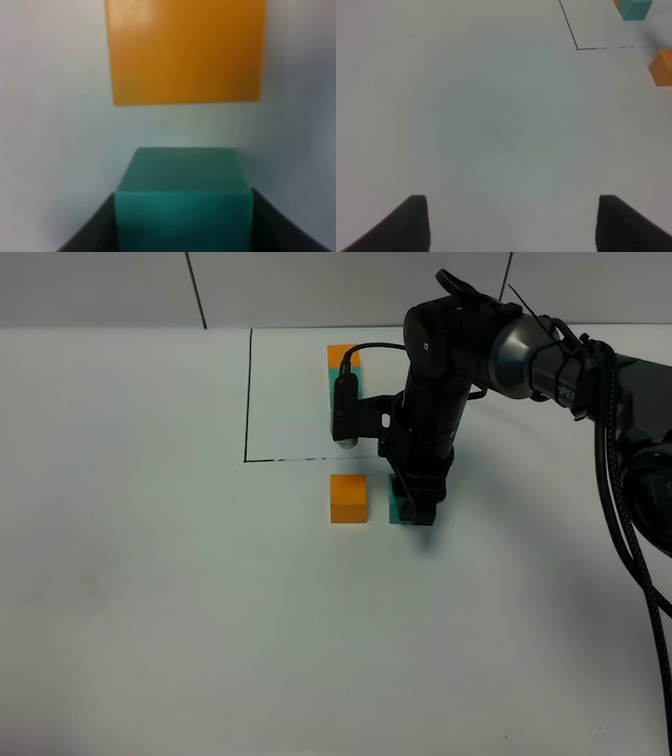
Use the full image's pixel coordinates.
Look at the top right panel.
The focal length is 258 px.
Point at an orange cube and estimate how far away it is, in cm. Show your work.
Location: (662, 66)
Edge pixels: (660, 49), (660, 86)
Size in pixels = 86 - 49 = 37 px
Actual size ≈ 5.5 cm
Depth = focal length * actual size / size in pixels = 258 * 5.5 / 37 = 38.4 cm
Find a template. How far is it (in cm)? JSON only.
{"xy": [636, 8], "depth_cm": 46.0}
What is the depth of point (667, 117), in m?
0.358
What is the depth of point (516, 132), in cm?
35.0
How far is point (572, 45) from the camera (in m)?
0.443
